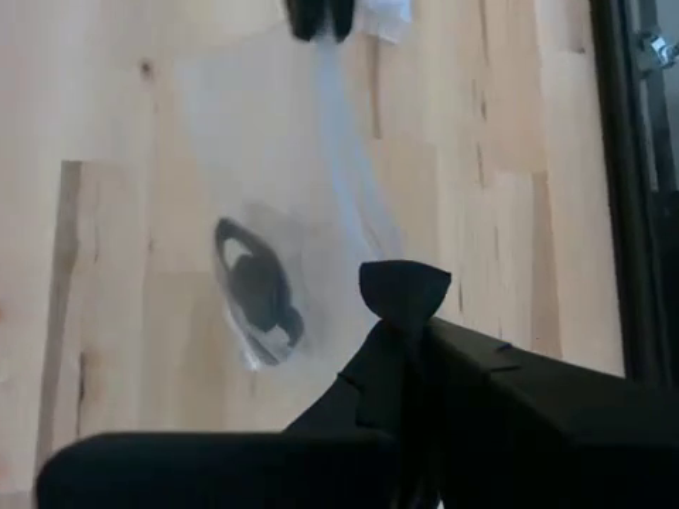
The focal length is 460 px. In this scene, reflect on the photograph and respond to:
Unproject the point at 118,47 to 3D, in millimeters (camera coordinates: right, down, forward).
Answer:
(-125, -118, 263)

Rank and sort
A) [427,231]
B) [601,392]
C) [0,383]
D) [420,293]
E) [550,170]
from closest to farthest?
[601,392] < [420,293] < [0,383] < [427,231] < [550,170]

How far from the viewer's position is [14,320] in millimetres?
231

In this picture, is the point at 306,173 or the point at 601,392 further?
the point at 306,173

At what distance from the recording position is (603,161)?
0.336m

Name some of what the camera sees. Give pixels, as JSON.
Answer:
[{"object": "curled black band", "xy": [256, 289]}]

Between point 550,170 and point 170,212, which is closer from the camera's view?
point 170,212

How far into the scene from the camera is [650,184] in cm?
32.1

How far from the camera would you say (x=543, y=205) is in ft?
1.040

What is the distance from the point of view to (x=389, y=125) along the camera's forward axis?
0.977 feet

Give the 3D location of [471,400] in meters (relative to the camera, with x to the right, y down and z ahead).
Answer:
(0.020, 0.022, 0.067)

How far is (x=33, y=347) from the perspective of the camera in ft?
0.758

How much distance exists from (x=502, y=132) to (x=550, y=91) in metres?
0.058

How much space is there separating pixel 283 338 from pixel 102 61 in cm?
18.6

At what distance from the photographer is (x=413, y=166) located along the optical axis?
297 mm

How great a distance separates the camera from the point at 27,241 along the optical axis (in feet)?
0.779

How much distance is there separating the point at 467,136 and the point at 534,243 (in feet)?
0.285

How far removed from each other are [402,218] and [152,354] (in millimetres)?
164
